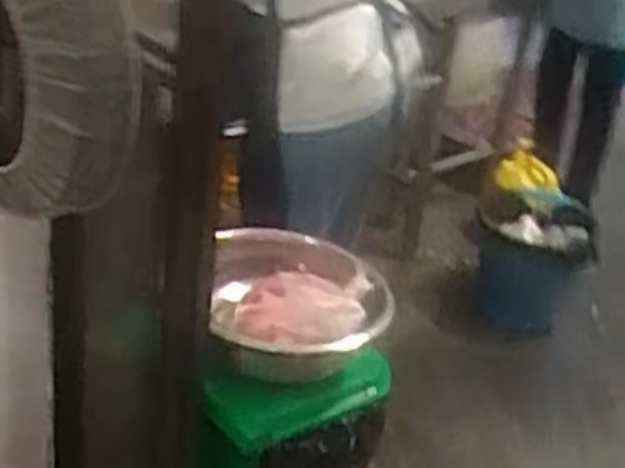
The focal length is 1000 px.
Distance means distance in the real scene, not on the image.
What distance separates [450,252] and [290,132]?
1.03 meters

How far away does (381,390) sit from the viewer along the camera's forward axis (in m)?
1.52

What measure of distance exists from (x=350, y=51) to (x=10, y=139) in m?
0.63

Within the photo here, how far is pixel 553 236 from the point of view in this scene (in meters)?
2.36

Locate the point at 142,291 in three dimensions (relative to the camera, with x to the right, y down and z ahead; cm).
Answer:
(-28.2, 9.5, 165.6)

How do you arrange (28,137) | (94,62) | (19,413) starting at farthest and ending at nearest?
(19,413), (28,137), (94,62)

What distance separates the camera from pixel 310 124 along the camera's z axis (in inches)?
66.98

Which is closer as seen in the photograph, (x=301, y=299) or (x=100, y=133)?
(x=100, y=133)

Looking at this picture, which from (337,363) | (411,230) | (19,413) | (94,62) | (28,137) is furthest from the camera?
(411,230)

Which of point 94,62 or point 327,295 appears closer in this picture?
point 94,62

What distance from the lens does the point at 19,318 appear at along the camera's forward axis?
154.8cm

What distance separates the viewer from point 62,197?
1.07m

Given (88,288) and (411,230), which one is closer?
(88,288)

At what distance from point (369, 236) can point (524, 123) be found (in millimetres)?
510

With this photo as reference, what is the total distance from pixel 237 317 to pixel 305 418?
195 millimetres

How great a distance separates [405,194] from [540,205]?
0.44m

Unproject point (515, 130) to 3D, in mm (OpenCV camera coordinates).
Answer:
(505, -256, 2520)

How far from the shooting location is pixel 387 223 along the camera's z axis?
2671 millimetres

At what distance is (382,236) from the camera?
2.68m

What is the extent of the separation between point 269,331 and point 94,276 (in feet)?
1.21

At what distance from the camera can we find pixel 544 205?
2.31 m

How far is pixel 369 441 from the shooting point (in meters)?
1.52

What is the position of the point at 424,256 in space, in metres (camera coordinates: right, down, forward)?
(0.299, 0.061, 2.690)
